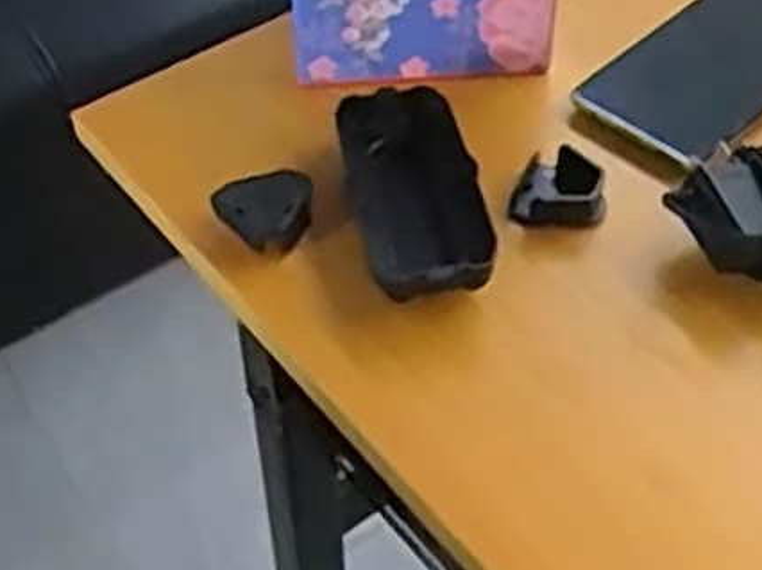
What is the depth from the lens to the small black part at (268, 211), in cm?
50.1
